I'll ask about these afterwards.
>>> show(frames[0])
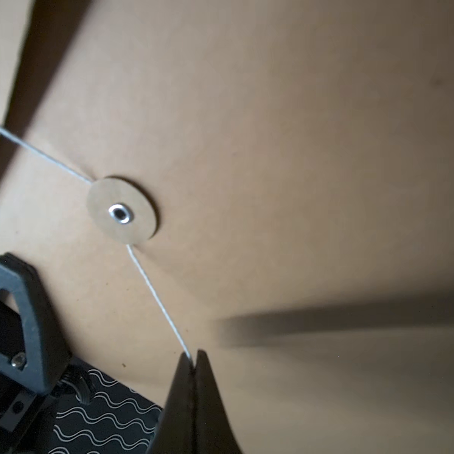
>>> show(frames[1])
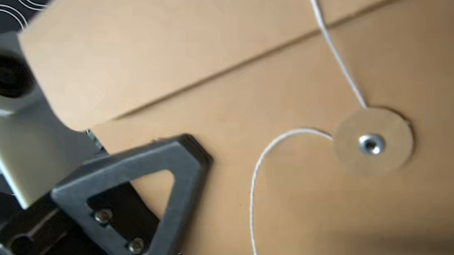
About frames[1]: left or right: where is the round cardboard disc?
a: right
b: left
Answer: a
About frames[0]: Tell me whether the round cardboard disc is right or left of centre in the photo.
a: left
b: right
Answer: a
